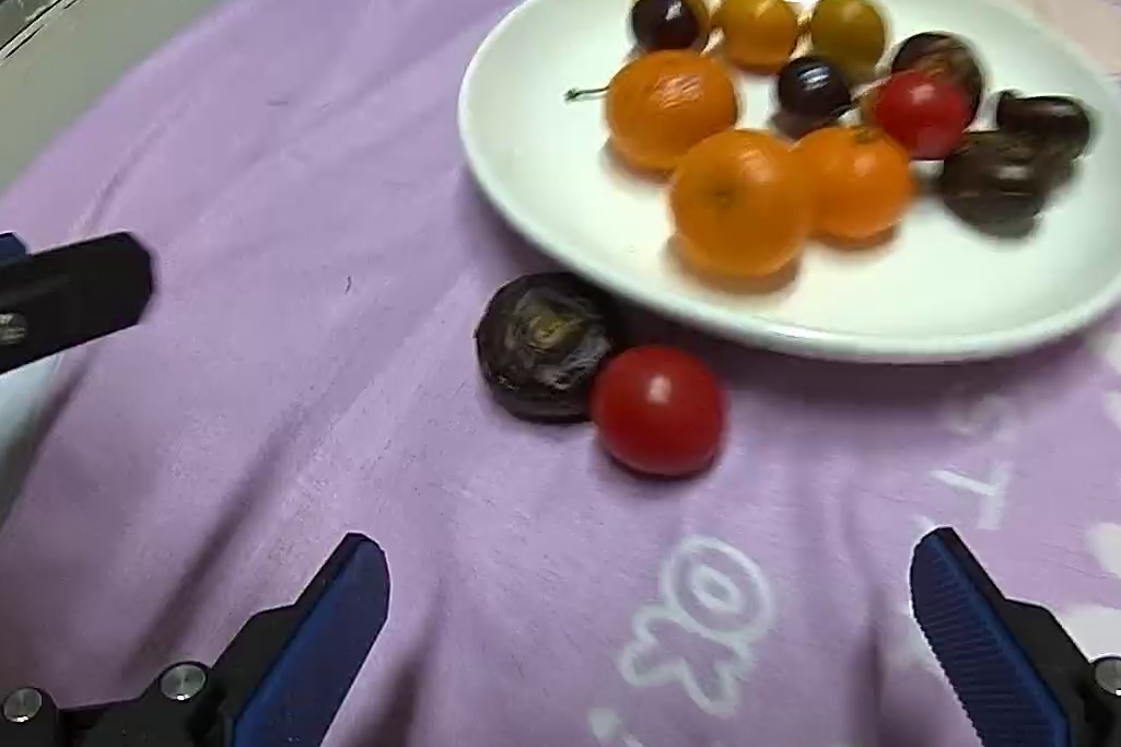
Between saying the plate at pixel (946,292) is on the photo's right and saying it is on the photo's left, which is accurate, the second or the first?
the first
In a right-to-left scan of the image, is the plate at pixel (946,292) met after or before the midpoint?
before
